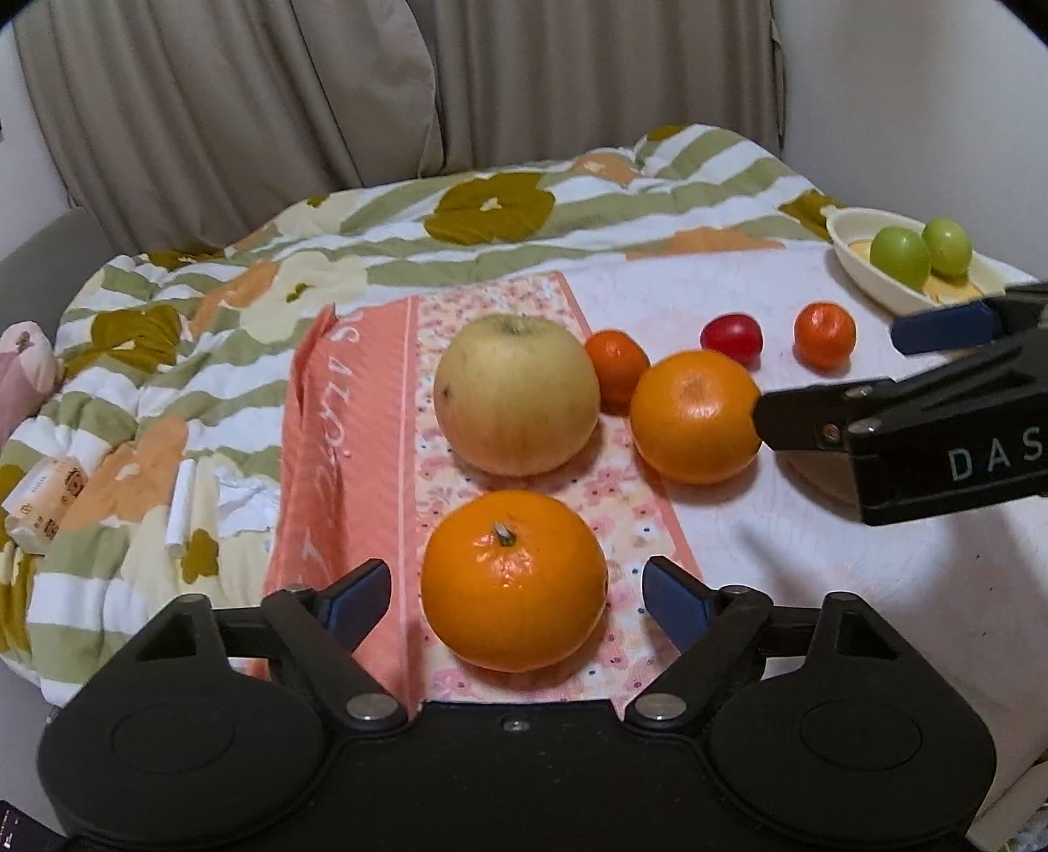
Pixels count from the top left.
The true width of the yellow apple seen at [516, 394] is seven centimetres.
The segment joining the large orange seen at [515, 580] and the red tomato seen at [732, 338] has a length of nineteen centimetres.
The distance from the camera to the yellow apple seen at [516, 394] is nineteen centimetres.
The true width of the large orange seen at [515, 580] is five centimetres.
